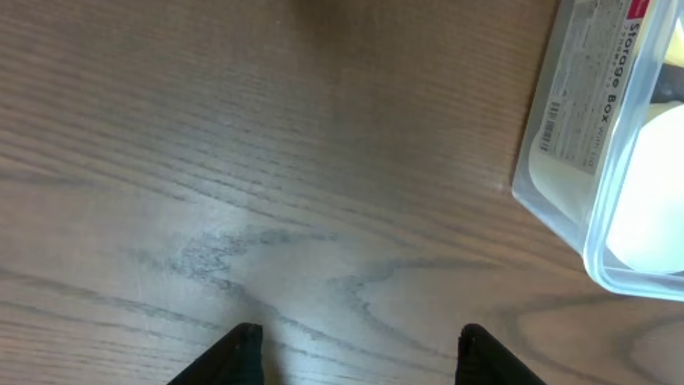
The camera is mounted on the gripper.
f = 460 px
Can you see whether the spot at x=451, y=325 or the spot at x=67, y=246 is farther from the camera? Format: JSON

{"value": "spot at x=451, y=325"}

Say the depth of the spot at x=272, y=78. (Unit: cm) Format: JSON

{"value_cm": 24.6}

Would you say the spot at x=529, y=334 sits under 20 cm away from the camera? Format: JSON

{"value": false}

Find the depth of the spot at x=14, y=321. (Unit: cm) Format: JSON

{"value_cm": 26.6}

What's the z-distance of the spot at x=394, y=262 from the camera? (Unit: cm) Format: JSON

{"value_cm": 28.6}

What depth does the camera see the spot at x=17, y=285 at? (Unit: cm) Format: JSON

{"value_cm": 26.1}

